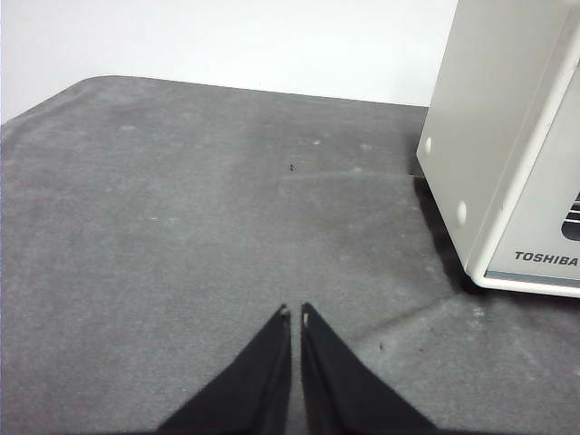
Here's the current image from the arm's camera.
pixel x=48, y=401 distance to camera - 21.2 centimeters.
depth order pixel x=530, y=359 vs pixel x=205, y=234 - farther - Pixel x=205, y=234.
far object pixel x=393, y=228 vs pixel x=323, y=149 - Pixel x=323, y=149.
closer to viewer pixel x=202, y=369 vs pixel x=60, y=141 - Pixel x=202, y=369.
